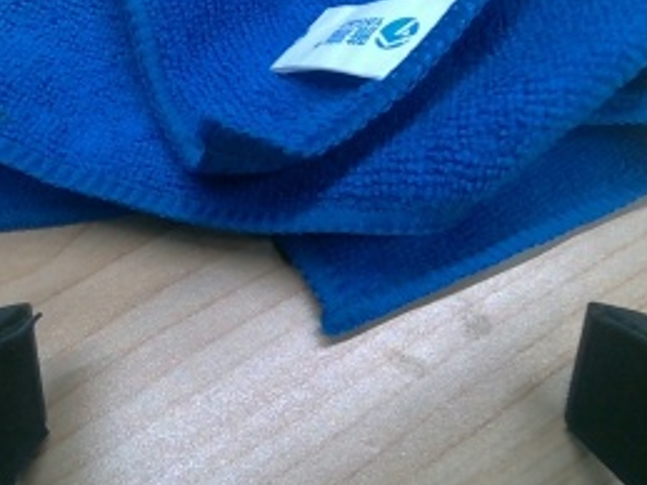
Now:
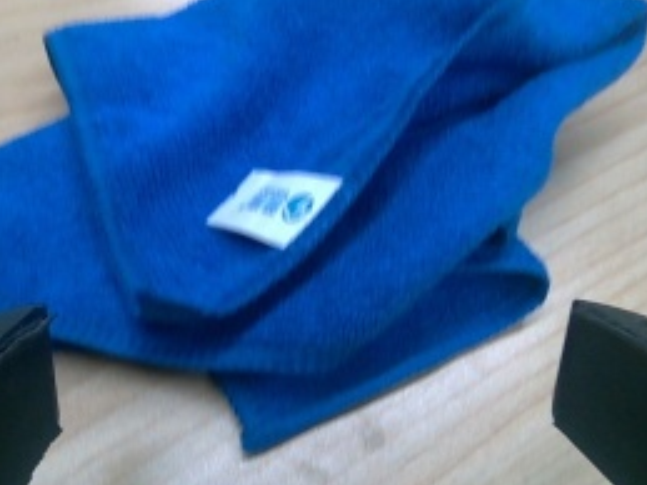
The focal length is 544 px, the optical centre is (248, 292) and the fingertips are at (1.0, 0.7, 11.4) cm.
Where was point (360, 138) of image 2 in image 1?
out of view
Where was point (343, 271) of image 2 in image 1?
[458, 109]
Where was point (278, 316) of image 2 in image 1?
[374, 166]
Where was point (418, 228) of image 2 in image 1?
[559, 53]
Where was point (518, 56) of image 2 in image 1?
out of view
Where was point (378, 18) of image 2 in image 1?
out of view
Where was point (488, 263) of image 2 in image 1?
[627, 113]
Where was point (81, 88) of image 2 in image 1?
out of view
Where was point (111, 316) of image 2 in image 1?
[159, 173]
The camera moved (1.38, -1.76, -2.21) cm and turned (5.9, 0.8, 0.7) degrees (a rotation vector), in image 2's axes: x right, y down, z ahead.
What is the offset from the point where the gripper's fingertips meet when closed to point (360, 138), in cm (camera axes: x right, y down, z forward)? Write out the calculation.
Match in image 1: out of view, so can't triangulate
Depth by eye ≈ 14.0 cm
Right of the camera = (x - centre x) * depth / focal length = (360 - 248) * 14.0 / 544 = 2.9 cm
Down from the camera = (y - centre y) * depth / focal length = (138 - 292) * 14.0 / 544 = -4.0 cm
Offset = (right, down, depth) - fingertips = (2.9, -4.0, 14.0) - (1.0, 0.7, 11.4) = (1.9, -4.7, 2.6) cm
If I closed now, would that point be between the fingertips? no
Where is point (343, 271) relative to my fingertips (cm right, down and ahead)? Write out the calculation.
Match in image 1: (458, 109)
Lens distortion: small
Corrected for the turn = (458, 109) rotated by (-5.9, -0.8, -0.7) degrees = (442, 168)
Parallax in y = 168 - 271 = -103 px
Pixels from centre = 168 - 292 = -124 px
Depth = (focal length * move down - pixels from centre * move ahead) / parallax = (544 * (-1.76) - (-124) * (-2.21)) / (-103) = (-957.44 - 274.04) / (-103) = -1231.48 / (-103) = 12.0 cm
Right of the camera = (x - centre x) * depth / focal length = (343 - 248) * 12.0 / 544 = 2.1 cm
Down from the camera = (y - centre y) * depth / focal length = (271 - 292) * 12.0 / 544 = -0.5 cm
Offset = (right, down, depth) - fingertips = (2.1, -0.5, 12.0) - (1.0, 0.7, 11.4) = (1.1, -1.2, 0.6) cm
If I closed now, would that point be between the fingertips? maybe
